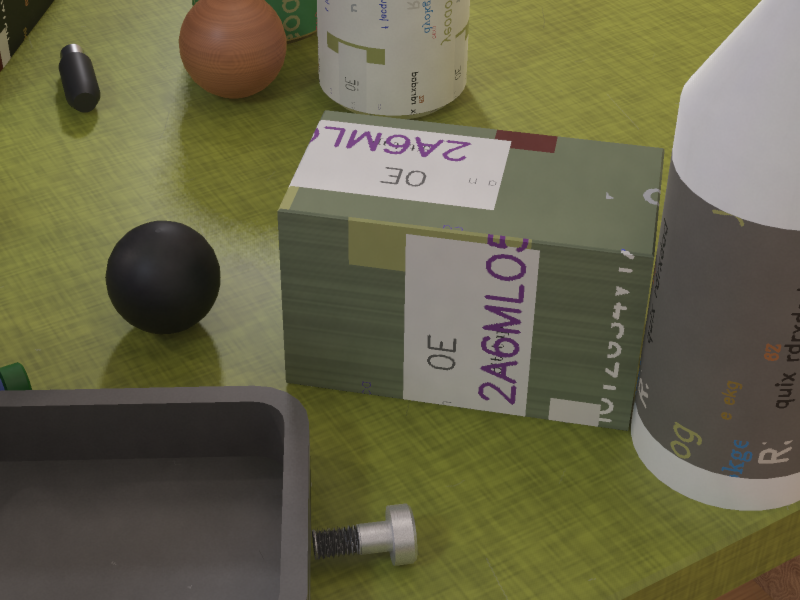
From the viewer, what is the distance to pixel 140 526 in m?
0.46

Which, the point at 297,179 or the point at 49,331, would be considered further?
the point at 49,331

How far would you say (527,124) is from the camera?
2.199 ft

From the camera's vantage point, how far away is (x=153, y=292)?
1.699 feet

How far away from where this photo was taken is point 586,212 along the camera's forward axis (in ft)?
1.56

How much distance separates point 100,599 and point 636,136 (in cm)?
34.4

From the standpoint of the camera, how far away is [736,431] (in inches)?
17.96

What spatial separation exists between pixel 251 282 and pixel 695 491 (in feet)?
0.65

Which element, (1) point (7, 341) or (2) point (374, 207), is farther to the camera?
(1) point (7, 341)

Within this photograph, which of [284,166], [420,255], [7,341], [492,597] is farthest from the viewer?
[284,166]

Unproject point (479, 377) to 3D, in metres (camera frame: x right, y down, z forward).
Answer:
(0.028, 0.027, 0.504)

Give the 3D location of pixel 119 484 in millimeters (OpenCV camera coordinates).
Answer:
(-94, 62, 479)

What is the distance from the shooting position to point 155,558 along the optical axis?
453 millimetres

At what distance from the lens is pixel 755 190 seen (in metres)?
0.40

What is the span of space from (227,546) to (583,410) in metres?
0.13

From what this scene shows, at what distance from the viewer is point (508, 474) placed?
0.49 metres

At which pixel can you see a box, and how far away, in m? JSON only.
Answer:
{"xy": [469, 267], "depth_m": 0.475}

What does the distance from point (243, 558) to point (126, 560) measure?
37 millimetres
